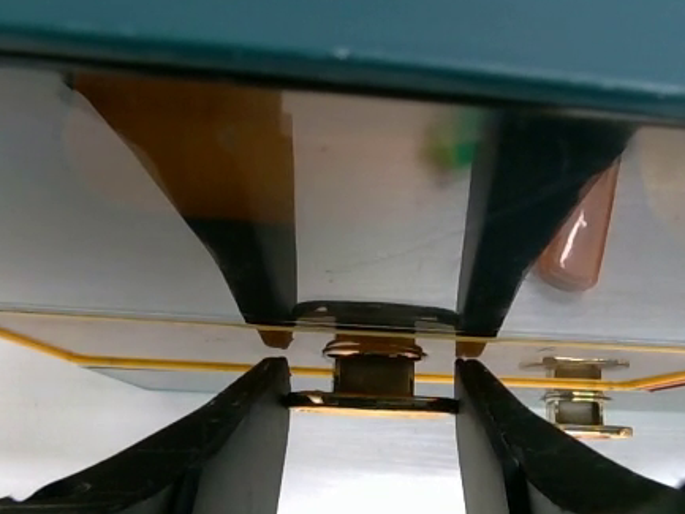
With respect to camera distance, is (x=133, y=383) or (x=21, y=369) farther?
(x=21, y=369)

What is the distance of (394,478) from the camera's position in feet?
0.813

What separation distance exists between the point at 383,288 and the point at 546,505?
43 mm

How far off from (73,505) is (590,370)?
0.425ft

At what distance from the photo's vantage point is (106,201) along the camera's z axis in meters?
0.070

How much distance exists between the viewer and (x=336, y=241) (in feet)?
0.253

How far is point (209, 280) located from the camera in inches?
3.84

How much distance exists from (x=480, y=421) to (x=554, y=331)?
2.5 centimetres

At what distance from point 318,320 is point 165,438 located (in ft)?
0.115

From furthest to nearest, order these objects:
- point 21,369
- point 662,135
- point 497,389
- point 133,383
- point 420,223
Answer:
1. point 21,369
2. point 133,383
3. point 497,389
4. point 420,223
5. point 662,135

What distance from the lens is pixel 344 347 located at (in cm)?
13.5

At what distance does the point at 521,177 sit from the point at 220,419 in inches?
2.68

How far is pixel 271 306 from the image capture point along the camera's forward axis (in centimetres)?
10.9

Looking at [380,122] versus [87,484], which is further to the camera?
[87,484]

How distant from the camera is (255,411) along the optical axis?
0.364 feet

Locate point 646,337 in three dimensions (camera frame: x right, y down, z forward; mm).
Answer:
(58, 15, 113)

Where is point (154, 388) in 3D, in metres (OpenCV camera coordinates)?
(-0.072, 0.051, 0.242)

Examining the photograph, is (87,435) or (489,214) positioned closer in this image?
(489,214)

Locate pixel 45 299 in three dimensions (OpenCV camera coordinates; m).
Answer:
(-0.051, 0.008, 0.111)

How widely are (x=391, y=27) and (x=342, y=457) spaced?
0.228m

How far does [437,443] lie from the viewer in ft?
0.829

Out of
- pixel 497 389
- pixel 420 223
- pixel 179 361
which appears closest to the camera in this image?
pixel 420 223

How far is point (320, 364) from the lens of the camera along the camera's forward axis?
163mm
